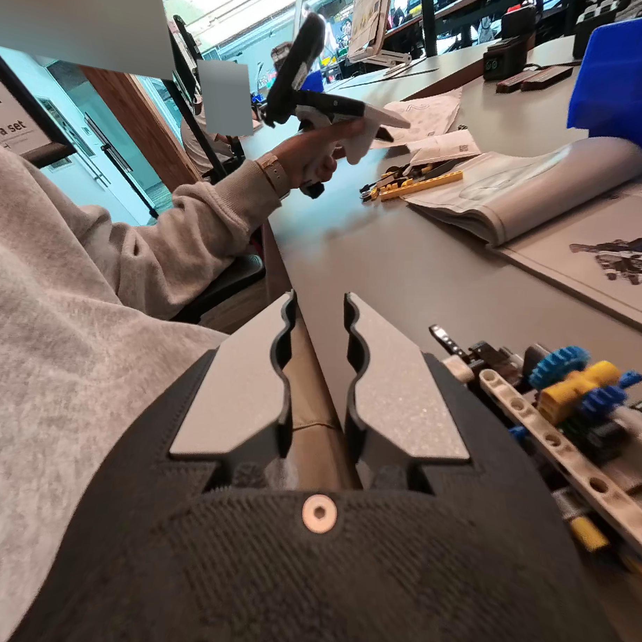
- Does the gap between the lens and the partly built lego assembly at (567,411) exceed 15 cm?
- nope
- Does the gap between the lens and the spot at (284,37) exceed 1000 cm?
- nope
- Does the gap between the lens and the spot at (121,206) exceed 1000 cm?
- nope
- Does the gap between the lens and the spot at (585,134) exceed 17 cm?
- yep
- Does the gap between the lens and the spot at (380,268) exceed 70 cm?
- nope
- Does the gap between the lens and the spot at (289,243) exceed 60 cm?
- nope
